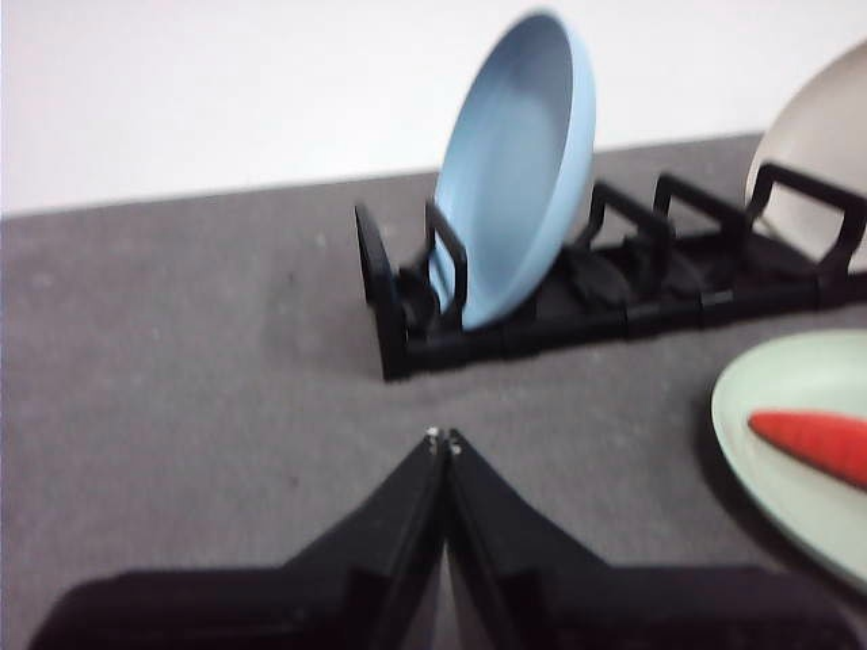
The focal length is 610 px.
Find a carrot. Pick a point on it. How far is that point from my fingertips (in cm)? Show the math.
Where the fingertips would meet: pixel (443, 450), depth ≈ 13.3 cm
Carrot: pixel (829, 440), depth ≈ 28.1 cm
Ahead = object depth - fingertip depth = 28.1 - 13.3 = 14.8 cm
Right of the fingertips ≈ 17.5 cm
Down from the fingertips ≈ 2.5 cm
Straight-line distance = √(ahead² + right² + down²) = √(14.8² + 17.5² + 2.5²) = 23.1 cm
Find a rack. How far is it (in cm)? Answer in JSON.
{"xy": [657, 283], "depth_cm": 39.8}
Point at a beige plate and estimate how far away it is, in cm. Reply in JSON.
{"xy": [817, 136], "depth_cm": 49.4}
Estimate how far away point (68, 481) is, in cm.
30.9
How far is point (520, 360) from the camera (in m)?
0.38
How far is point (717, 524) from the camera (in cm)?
27.0
